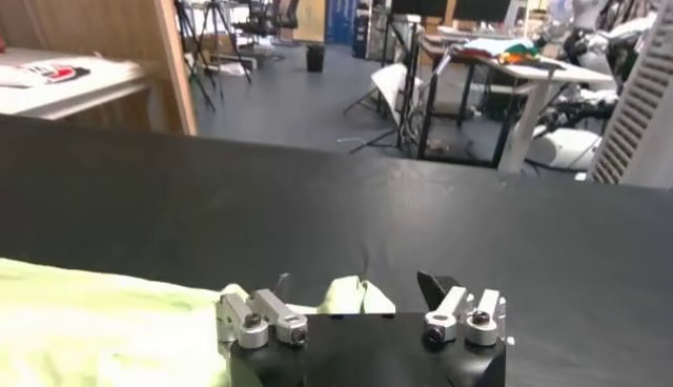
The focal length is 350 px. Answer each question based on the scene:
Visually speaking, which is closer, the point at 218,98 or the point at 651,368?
the point at 651,368

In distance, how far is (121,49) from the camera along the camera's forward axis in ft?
4.274

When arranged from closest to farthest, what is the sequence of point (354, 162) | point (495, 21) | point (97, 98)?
point (354, 162), point (97, 98), point (495, 21)

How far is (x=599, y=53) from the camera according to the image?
6.705 feet

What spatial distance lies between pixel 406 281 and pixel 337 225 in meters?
0.103

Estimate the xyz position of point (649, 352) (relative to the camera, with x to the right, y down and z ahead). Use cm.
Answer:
(23.8, 11.7, 26.3)

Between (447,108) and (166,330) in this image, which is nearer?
(166,330)

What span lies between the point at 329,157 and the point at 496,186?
244 mm

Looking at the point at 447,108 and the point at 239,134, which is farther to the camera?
the point at 447,108

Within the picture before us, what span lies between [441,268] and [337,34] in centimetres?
767.0

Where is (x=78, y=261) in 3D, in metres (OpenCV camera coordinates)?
(-0.239, 0.057, 0.315)

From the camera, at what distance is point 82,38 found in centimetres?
128.1

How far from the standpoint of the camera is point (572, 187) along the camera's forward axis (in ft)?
1.599

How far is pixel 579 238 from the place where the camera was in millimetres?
386

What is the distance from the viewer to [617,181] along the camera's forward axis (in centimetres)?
101.4

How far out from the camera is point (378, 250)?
35.0cm

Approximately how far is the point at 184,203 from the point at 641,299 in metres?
0.473

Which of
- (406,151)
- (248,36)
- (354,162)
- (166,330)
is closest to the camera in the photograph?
(166,330)

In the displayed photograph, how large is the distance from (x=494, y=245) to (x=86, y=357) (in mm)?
365

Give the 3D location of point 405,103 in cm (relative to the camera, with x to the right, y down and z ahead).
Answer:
(42.2, -60.5, 218.3)

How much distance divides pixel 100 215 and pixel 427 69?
3.431 meters

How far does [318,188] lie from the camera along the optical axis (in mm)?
448

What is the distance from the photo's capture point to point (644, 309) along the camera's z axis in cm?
30.0
